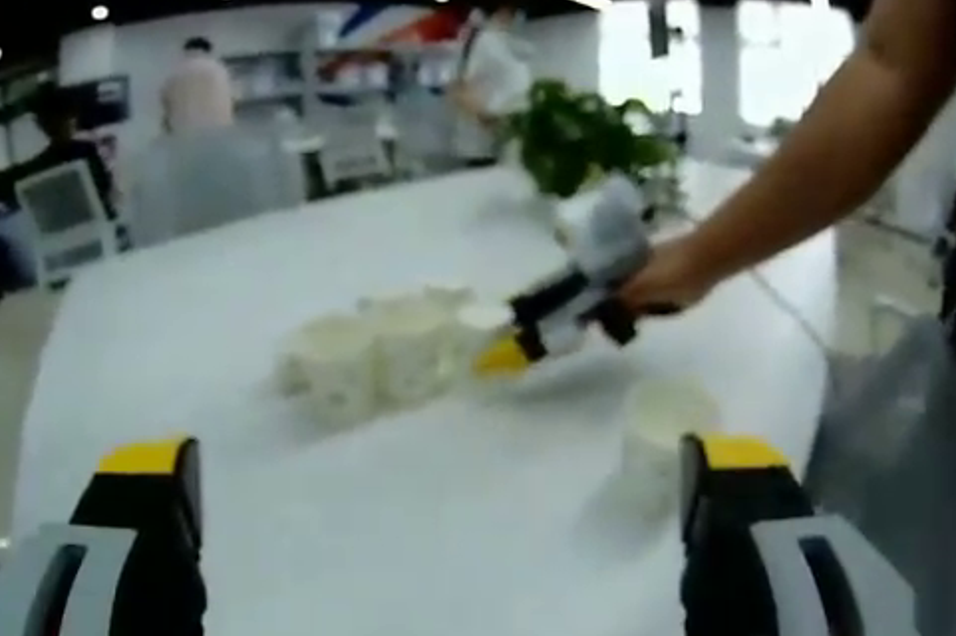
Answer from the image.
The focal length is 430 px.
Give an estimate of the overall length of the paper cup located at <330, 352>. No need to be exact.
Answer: 98 mm
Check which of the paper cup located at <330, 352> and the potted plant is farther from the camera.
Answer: The potted plant
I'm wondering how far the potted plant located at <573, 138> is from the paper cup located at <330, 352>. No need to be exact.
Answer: 602 mm
